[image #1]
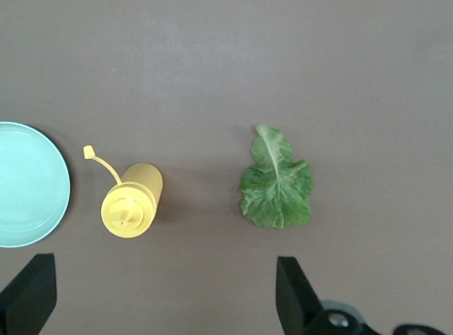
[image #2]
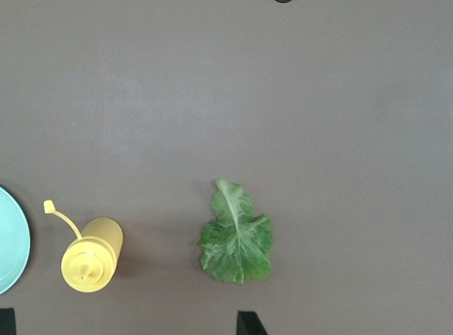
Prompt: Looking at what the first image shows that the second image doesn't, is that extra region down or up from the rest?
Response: down

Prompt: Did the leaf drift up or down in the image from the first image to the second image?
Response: down

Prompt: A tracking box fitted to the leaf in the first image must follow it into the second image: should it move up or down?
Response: down

